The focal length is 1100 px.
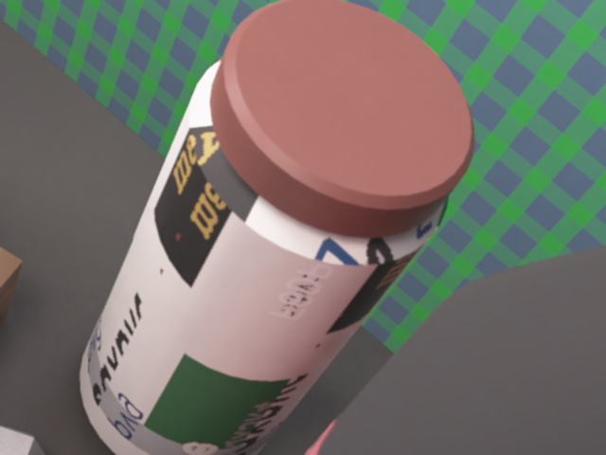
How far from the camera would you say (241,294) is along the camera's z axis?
25.3 centimetres

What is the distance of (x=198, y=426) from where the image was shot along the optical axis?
30.3 cm

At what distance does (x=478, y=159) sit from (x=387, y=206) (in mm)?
531

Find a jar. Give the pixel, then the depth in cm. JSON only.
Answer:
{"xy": [274, 227], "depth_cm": 23.6}

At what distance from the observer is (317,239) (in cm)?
23.7

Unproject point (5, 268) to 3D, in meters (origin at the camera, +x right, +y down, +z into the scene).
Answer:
(-0.086, 0.012, 0.319)

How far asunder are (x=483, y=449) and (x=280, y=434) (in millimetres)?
227

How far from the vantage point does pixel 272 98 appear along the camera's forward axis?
231 millimetres

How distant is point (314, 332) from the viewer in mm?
265

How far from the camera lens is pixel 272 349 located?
0.880 feet

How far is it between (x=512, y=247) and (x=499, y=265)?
0.072 feet

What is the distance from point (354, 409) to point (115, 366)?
0.144 m

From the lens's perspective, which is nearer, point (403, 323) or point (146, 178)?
point (146, 178)

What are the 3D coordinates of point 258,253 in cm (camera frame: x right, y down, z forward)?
(-1.0, 0.6, 24.0)

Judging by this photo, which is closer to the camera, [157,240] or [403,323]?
[157,240]

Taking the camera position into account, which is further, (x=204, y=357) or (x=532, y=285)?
(x=204, y=357)

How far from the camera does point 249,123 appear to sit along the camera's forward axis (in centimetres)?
22.6

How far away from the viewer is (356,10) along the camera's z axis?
257mm
